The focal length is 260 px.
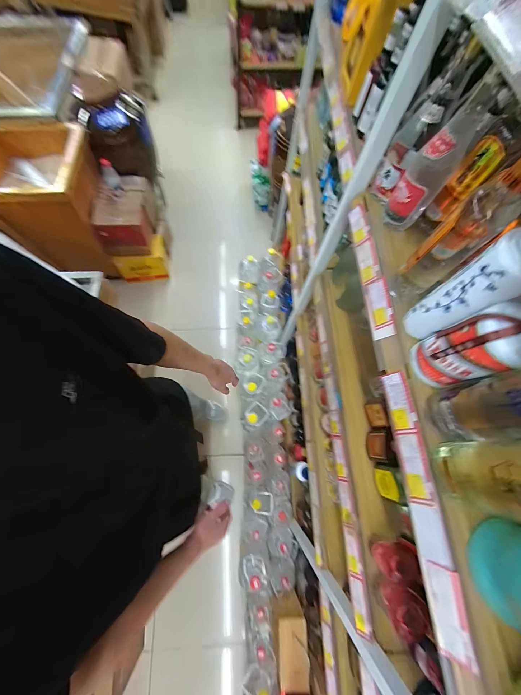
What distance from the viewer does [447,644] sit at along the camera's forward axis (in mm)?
345

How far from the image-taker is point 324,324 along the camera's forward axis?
803mm

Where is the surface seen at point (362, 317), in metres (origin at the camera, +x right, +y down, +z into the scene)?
(0.303, -0.094, 0.793)

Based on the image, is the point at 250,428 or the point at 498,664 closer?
the point at 498,664

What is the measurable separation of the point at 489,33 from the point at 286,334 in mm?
1178

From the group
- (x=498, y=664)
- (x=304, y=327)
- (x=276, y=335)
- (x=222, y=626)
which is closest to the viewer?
(x=498, y=664)

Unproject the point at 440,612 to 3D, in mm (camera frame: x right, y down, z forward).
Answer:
(222, 328, 356)

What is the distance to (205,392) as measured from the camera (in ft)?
5.223

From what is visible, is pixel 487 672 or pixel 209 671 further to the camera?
pixel 209 671

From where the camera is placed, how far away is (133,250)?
1.541 meters

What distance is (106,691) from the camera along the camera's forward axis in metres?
0.977

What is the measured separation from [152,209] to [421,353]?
182.0cm

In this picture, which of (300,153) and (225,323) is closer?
(300,153)

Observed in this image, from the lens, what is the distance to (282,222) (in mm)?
1734

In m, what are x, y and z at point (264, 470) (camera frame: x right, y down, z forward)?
(0.014, 0.597, 1.309)

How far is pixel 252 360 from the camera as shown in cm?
143.6

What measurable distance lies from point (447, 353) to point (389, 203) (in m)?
0.319

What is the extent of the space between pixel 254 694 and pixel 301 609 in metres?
0.361

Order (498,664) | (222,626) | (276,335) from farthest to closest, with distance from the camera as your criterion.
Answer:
1. (222,626)
2. (276,335)
3. (498,664)

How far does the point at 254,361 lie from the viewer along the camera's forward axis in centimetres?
143.6

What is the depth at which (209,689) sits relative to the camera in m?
1.481

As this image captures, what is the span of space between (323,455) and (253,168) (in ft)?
7.254

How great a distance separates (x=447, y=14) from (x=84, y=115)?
176.5 cm
